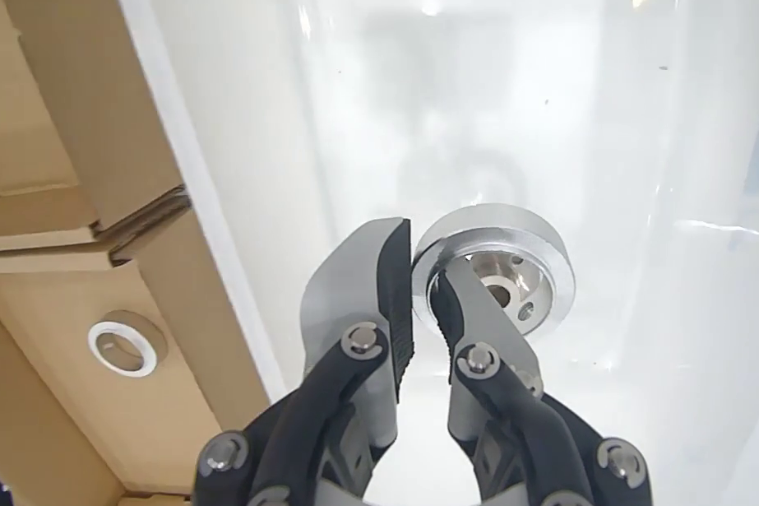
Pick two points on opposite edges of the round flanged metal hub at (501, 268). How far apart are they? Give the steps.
True size ≈ 5.1 cm
Opposite edges: (413, 265), (572, 271)
Apparent size = √((572 - 413)² + (271 - 265)²) = 159 px
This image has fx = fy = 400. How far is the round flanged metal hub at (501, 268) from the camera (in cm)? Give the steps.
Distance = focal length · true size / apparent size = 400 · 5.1 / 159 = 12.8 cm
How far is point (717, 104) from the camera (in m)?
0.18
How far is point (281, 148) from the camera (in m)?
0.21
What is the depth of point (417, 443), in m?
0.32
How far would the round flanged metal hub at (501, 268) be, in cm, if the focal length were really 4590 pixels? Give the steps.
Distance = focal length · true size / apparent size = 4590 · 5.1 / 159 = 147.2 cm
